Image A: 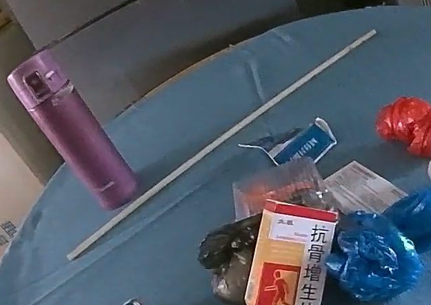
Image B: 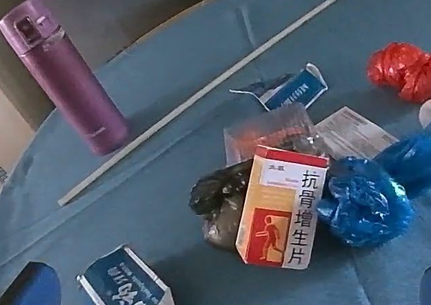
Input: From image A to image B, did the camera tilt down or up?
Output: down
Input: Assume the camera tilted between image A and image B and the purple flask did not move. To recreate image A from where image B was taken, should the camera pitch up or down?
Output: up
